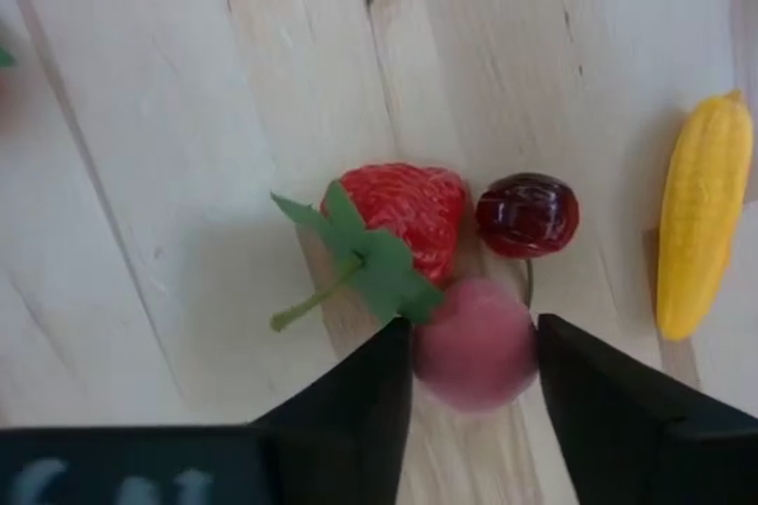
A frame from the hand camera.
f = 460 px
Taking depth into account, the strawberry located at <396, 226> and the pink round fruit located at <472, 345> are 1.2 inches apart.
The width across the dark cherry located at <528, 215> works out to 0.9 inches.
